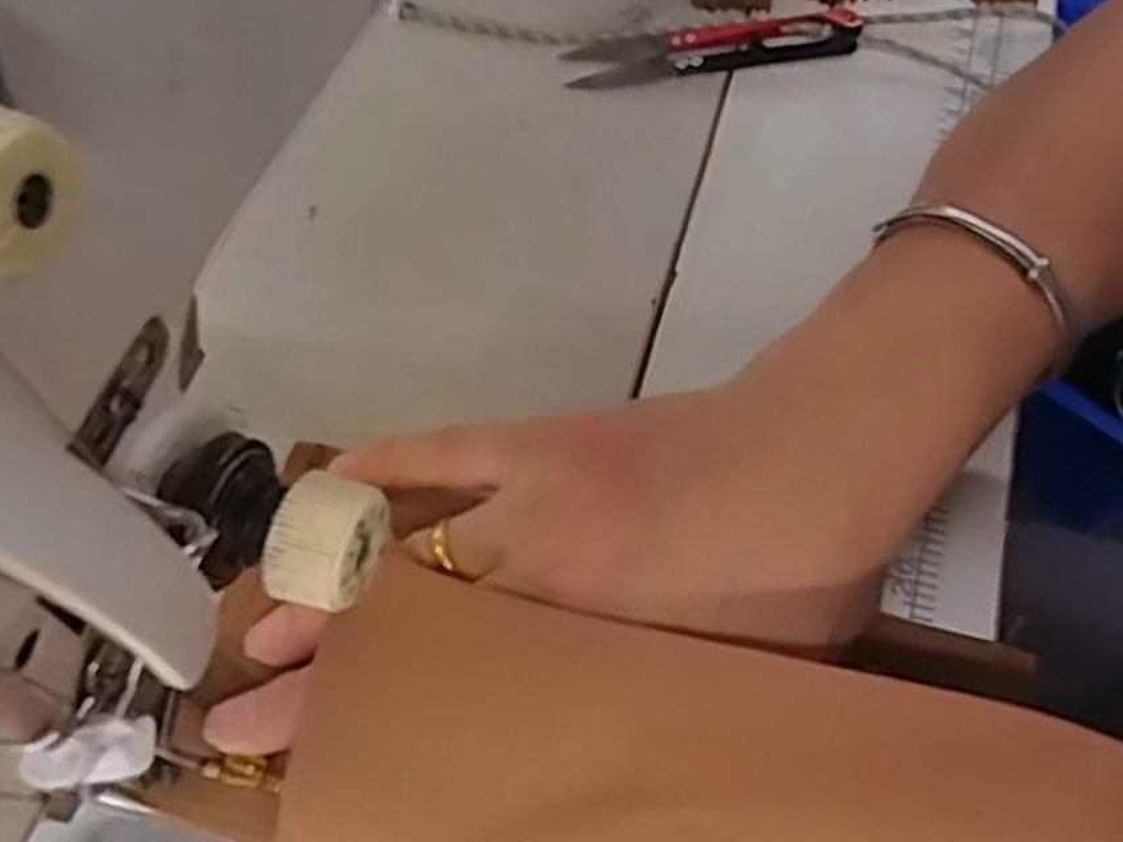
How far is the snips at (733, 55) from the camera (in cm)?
37.9
